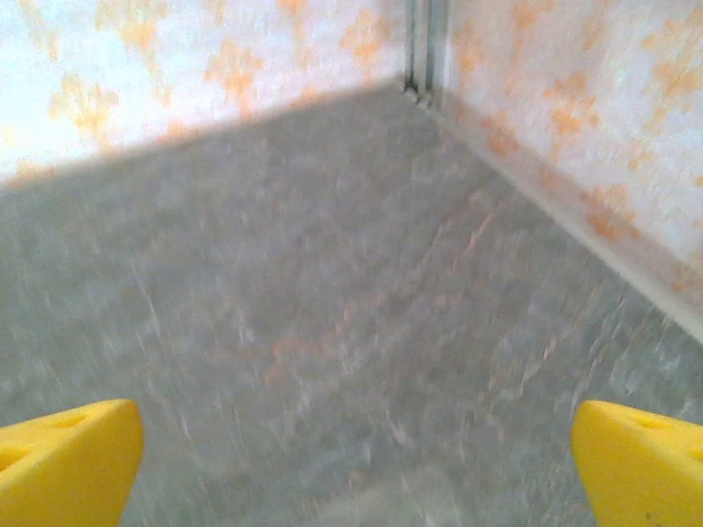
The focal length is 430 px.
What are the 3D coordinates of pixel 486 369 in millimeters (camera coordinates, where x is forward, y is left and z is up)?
(225, -68, -58)

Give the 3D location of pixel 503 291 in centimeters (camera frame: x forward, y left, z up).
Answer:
(26.0, -9.0, -1.9)

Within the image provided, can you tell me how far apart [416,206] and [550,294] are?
0.371 ft

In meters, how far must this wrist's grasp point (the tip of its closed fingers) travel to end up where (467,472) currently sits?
0.125

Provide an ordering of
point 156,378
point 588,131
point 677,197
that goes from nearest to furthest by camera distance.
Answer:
point 156,378 → point 677,197 → point 588,131

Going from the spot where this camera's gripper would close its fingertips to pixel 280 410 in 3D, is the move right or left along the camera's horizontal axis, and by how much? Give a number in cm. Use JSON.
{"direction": "left", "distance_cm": 3.9}

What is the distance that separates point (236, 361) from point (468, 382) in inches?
4.95

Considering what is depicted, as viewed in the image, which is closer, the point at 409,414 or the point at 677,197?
the point at 409,414

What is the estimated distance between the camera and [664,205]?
0.292m

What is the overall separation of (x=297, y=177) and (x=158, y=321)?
15.8 cm

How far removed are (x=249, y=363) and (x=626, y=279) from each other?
0.755 ft

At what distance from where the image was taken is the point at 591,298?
0.252 metres

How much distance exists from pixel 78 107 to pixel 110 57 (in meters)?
0.056

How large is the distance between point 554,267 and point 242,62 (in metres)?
0.348

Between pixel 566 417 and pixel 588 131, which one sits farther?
pixel 588 131

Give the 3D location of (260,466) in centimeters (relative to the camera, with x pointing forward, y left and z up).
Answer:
(19.9, 4.4, -9.6)

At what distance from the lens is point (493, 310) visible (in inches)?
9.87

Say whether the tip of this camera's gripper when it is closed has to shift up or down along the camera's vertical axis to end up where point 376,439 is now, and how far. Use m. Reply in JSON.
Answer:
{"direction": "down", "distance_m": 0.051}

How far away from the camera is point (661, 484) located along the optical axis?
0.224 ft

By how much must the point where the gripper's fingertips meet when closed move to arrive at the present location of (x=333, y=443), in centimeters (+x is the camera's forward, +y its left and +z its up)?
(11.1, 1.1, -5.2)

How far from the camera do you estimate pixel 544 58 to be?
1.130 ft

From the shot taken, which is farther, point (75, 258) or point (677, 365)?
point (75, 258)

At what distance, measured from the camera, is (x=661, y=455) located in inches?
2.69

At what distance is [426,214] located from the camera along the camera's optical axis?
31.3 centimetres

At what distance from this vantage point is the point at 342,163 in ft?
1.196

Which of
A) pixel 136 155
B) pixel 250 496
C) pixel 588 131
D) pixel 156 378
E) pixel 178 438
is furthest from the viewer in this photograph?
pixel 136 155

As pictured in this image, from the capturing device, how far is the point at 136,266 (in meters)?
0.295
